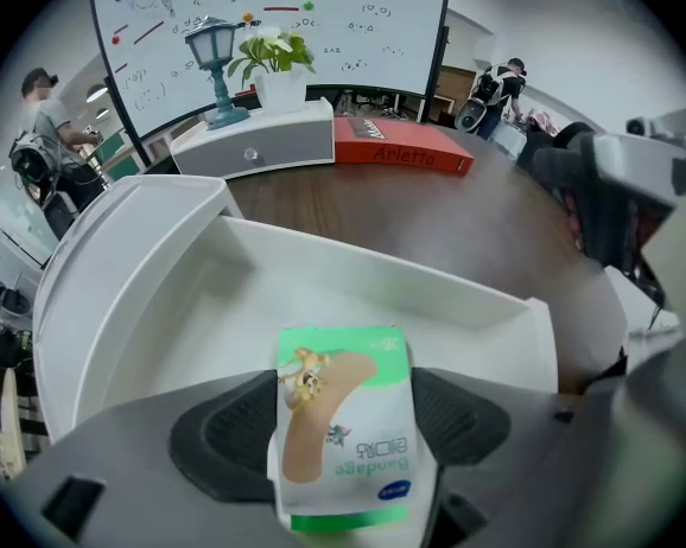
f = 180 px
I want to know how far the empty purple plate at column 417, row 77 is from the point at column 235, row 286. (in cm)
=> not in view
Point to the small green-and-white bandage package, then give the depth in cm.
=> column 342, row 421, 7.2 cm
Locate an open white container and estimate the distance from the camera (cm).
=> column 368, row 274, 9.6 cm
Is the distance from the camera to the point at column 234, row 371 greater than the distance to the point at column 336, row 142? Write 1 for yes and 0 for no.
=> 0
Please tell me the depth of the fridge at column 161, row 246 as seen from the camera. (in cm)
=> fridge not visible
